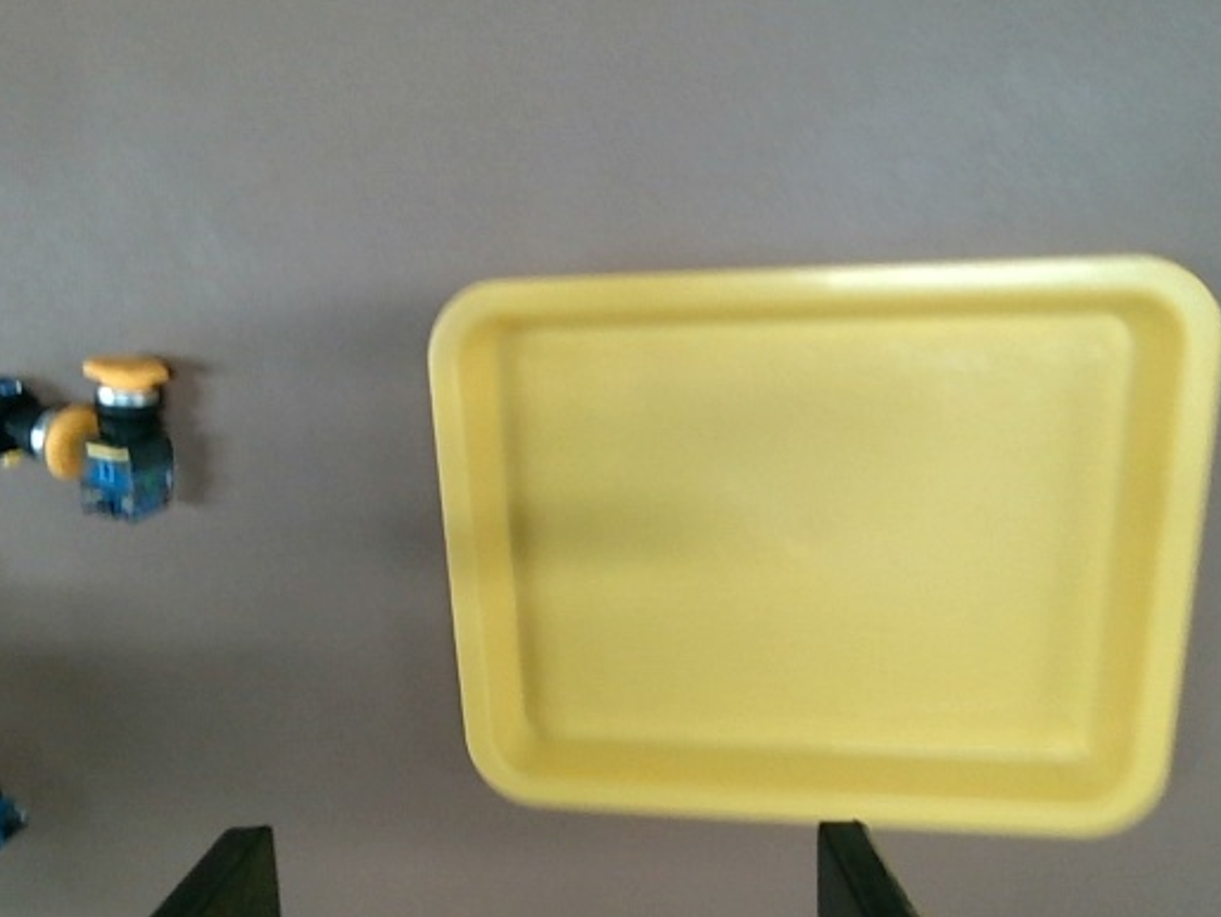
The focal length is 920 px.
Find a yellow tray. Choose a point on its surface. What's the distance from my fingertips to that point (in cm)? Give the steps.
Where the fingertips would meet: at (548, 839), depth ≈ 16.4 cm
Yellow tray: at (818, 542), depth ≈ 44.2 cm
Ahead = object depth − fingertip depth = 44.2 − 16.4 = 27.8 cm
Right of the fingertips ≈ 11.1 cm
Down from the fingertips ≈ -4.2 cm
Distance = √(ahead² + right² + down²) = √(27.8² + 11.1² + (-4.2)²) = 30.2 cm
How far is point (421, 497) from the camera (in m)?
0.472
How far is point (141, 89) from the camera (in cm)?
44.1
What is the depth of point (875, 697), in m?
0.458
